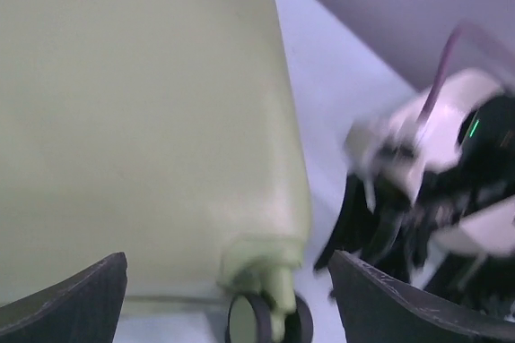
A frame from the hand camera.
Input: How far off are the gripper fingertips from the wheel @ 249,327? Answer in a sentence.
Output: The gap between the jaw tips and the wheel @ 249,327 is about 13.5 centimetres.
